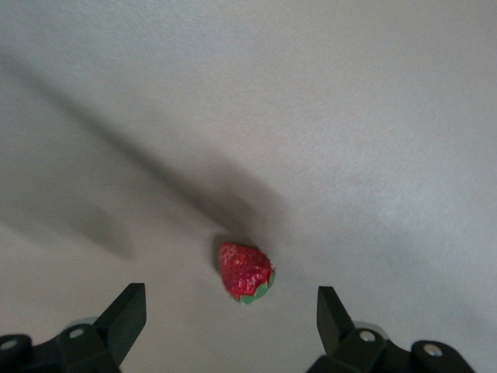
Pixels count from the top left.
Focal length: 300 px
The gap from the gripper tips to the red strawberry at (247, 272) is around 0.02 metres.
